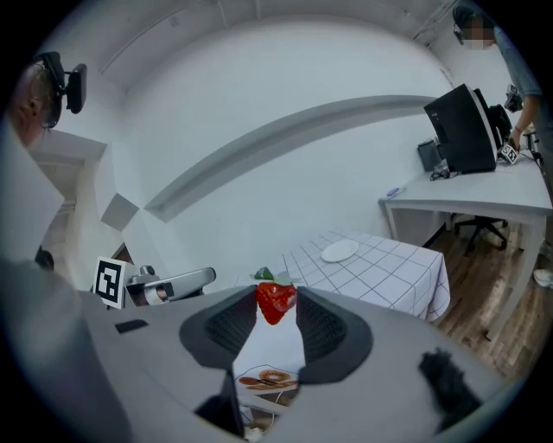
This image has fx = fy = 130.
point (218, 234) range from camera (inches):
34.0
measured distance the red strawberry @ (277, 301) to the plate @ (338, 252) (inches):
18.2
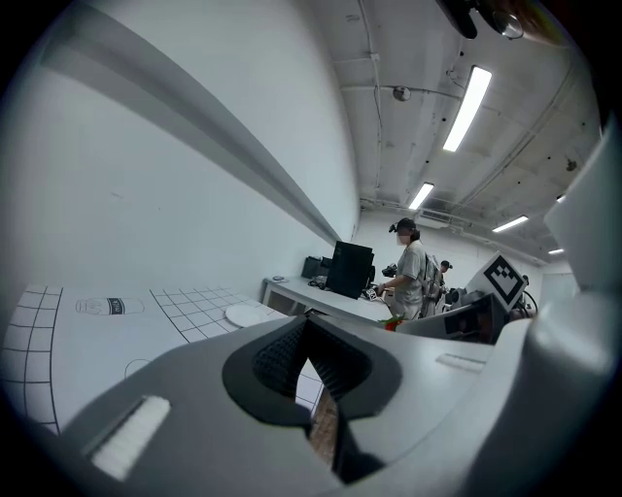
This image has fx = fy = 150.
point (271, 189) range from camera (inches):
37.9
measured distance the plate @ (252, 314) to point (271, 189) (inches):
31.4
